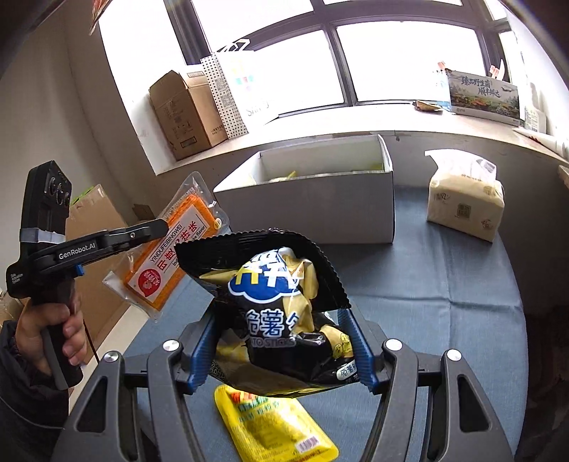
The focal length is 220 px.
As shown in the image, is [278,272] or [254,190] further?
[254,190]

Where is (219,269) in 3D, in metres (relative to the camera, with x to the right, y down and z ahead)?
(-0.029, 0.011, 0.103)

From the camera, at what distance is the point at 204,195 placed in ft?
0.769

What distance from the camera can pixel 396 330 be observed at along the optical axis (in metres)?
0.208

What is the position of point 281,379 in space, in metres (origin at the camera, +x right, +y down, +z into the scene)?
(0.001, 0.054, 0.078)

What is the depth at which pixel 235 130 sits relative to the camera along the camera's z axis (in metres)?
0.809

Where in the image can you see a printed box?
(483, 100)

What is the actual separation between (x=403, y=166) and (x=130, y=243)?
50.1 centimetres

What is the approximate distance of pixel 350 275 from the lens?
0.955ft

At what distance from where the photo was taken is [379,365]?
6.3 cm

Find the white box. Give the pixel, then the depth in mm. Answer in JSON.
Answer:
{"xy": [320, 209], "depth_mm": 316}

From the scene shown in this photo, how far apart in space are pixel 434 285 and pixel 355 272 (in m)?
0.114

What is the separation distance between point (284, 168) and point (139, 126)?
725 millimetres

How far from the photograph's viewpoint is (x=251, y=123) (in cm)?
81.0

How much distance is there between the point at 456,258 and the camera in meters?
0.243

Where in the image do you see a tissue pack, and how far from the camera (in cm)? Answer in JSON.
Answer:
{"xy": [466, 202], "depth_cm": 23.9}

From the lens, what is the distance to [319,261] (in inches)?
4.10

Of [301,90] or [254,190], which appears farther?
[301,90]

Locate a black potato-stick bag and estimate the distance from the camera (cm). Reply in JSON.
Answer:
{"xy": [273, 302], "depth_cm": 8.1}

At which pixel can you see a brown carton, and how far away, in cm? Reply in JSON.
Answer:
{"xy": [184, 114], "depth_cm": 70.6}

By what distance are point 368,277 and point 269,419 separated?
215mm

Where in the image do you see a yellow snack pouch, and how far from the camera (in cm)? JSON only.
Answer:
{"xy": [273, 426], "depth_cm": 14.8}

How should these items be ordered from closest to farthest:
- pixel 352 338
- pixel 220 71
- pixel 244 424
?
1. pixel 352 338
2. pixel 244 424
3. pixel 220 71
